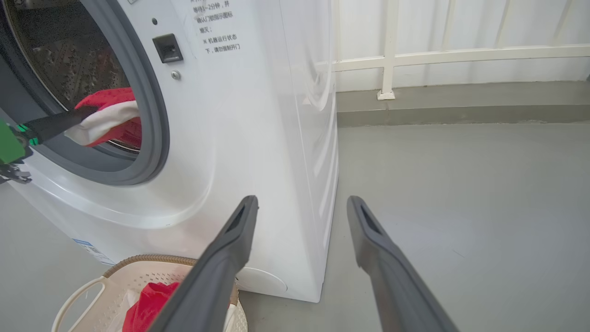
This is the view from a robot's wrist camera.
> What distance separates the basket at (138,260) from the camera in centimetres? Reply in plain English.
The z-distance from the camera to the basket at (138,260) is 44.8 cm.
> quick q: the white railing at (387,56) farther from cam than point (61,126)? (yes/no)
yes
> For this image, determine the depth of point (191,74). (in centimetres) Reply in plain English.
Relative to the camera, point (191,74) sits at a depth of 20.9 cm.
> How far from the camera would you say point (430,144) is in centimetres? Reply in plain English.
Measured from the camera, point (430,144) is 84.3 cm away.
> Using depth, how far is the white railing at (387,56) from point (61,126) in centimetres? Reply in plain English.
Going straight from the white railing at (387,56) to point (61,126) covers 106.3 cm.
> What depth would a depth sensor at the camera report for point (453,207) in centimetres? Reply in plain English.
Looking through the camera, point (453,207) is about 60.2 cm away.
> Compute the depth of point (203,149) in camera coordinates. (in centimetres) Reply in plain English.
The camera sees point (203,149) at a depth of 26.6 cm.
